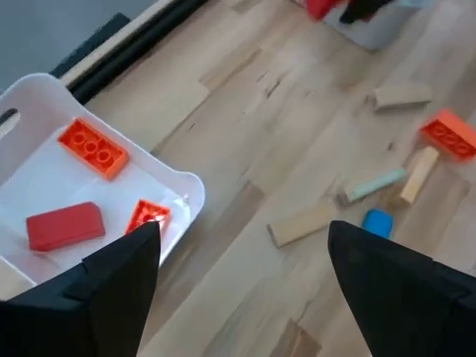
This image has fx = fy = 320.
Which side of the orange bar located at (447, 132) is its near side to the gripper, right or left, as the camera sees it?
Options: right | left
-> left
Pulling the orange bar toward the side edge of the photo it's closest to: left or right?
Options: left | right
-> right
